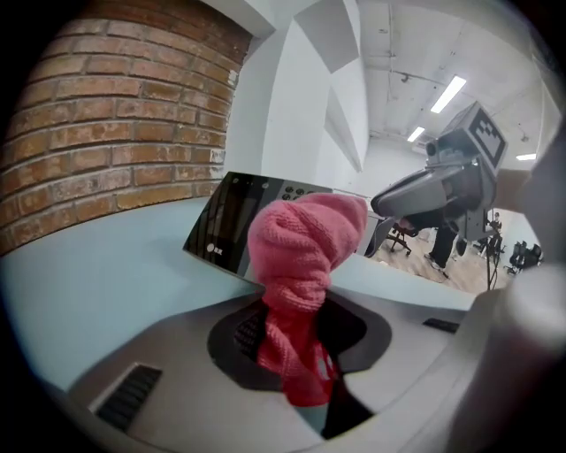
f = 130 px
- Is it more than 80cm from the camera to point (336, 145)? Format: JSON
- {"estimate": true}
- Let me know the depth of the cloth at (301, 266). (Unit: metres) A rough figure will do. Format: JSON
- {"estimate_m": 0.07}
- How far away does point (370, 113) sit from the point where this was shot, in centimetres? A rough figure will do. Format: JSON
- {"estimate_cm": 267}
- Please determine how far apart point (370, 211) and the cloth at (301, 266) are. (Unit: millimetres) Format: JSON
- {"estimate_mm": 650}
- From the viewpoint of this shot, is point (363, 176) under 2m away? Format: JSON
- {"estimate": false}
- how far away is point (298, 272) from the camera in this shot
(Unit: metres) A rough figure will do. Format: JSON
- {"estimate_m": 0.07}
